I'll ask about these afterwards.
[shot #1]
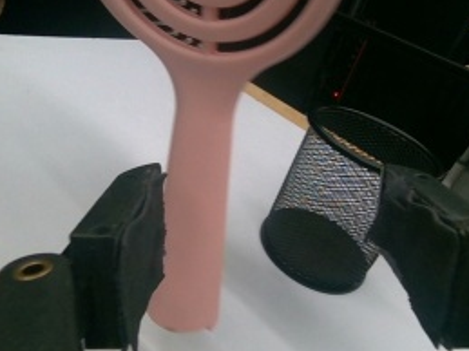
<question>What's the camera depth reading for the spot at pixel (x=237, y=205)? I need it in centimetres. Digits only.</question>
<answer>31.4</answer>
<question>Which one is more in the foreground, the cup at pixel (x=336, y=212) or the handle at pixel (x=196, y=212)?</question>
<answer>handle</answer>
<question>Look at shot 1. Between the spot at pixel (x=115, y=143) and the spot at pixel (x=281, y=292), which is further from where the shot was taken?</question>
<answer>spot at pixel (x=115, y=143)</answer>
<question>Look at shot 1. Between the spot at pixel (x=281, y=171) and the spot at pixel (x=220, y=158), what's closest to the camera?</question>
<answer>spot at pixel (x=220, y=158)</answer>
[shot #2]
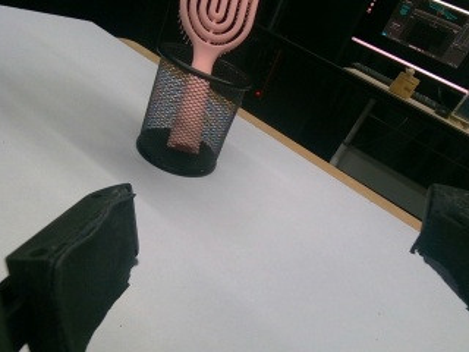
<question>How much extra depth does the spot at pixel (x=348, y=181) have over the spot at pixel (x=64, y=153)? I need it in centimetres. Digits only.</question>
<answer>25.0</answer>
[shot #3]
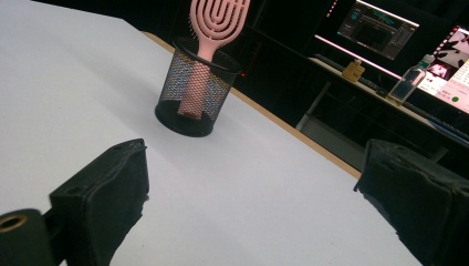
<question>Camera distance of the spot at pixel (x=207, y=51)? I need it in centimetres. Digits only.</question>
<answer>31.9</answer>
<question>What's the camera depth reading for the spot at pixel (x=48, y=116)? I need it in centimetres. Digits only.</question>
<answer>23.0</answer>
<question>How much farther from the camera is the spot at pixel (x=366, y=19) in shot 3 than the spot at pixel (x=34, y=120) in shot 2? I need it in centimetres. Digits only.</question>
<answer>112.9</answer>
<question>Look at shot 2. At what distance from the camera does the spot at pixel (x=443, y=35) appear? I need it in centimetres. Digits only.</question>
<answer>134.3</answer>
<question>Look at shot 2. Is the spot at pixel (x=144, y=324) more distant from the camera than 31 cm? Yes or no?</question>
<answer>No.</answer>
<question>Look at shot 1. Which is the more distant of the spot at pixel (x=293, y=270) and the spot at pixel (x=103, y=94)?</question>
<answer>spot at pixel (x=103, y=94)</answer>
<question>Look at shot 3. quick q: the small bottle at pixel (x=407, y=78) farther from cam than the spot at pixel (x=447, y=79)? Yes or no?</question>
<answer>No.</answer>
